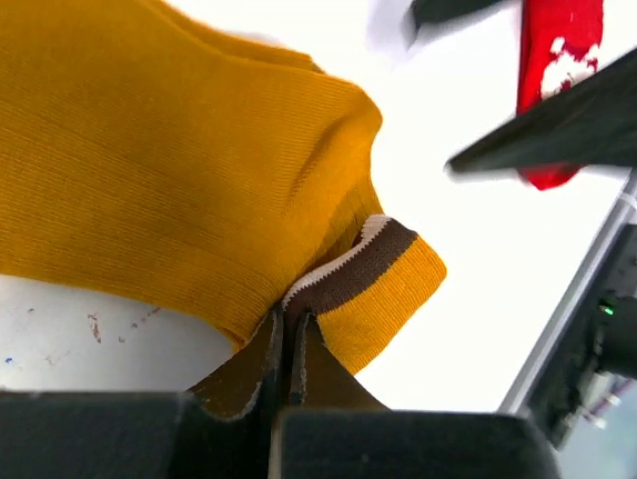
Question: Suppose a half-photo thumbnail must include the mustard sock at <160, 160>. Which half, right or left, should it show? Answer in JSON.
Answer: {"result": "left"}

Question: If this photo were rotated 90 degrees clockwise, would the red sock at <562, 30> end up nearer the bottom or top? Answer in JSON.
Answer: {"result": "bottom"}

Question: From the camera's viewpoint, should the mustard sock at <160, 160> be moved left or right to close the sideways gap to the red sock at <562, 30>? Answer in JSON.
Answer: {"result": "right"}

